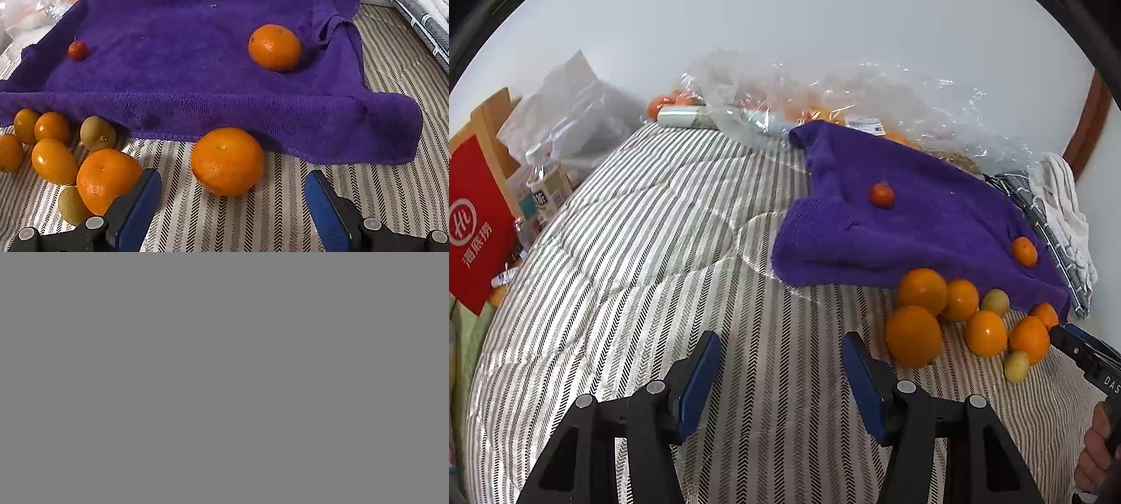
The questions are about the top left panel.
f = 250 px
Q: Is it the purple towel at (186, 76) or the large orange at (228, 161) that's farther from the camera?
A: purple towel
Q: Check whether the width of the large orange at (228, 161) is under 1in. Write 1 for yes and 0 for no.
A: 0
